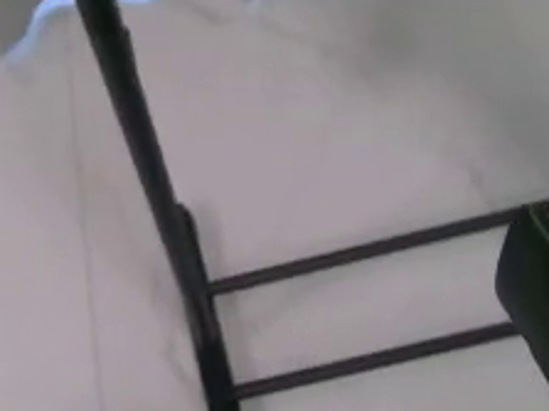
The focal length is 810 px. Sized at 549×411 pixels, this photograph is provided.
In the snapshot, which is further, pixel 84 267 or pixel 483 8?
pixel 483 8

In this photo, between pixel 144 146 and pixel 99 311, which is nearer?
pixel 144 146

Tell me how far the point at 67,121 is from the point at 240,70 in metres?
0.270

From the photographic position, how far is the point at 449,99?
1173 mm

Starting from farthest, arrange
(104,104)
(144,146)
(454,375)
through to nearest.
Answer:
(104,104)
(454,375)
(144,146)

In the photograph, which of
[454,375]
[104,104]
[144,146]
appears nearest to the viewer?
[144,146]

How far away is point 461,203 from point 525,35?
30.5cm

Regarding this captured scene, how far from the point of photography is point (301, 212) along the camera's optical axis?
1.078 metres

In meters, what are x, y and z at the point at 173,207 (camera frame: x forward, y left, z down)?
(0.683, 0.088, 0.002)

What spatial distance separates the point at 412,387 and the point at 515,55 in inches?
20.70

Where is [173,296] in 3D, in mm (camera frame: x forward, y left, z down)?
(1013, 130, 116)

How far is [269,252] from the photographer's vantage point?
1047 millimetres

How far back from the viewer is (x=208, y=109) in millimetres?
1184

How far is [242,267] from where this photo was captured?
1036 millimetres

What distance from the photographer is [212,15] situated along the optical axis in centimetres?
129.0

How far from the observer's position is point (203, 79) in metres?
1.218

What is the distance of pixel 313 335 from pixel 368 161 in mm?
268

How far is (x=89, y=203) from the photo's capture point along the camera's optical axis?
1.103 m

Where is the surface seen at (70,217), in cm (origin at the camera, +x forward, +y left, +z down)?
(108.7, 28.4, 1.7)

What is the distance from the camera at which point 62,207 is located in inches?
43.26

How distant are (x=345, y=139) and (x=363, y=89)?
0.091 metres

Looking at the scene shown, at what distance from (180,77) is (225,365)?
0.487 meters

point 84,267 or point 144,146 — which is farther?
point 84,267
